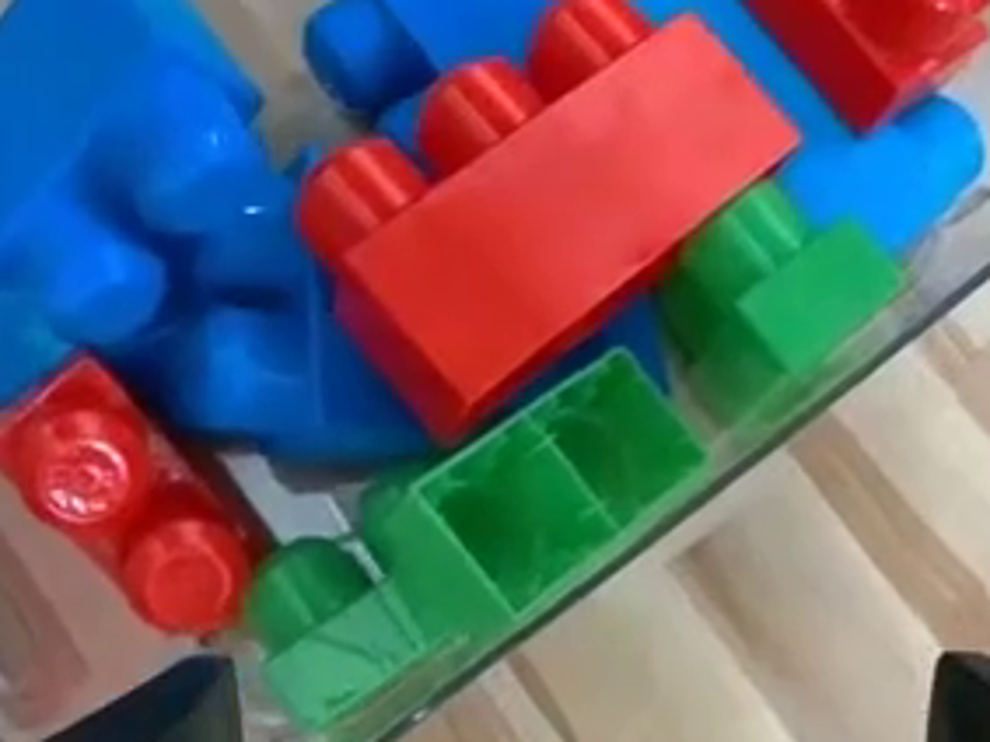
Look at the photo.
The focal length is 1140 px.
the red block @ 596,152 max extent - 10 cm
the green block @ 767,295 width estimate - 4 cm
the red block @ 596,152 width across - 6 cm
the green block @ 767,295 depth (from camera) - 23 cm
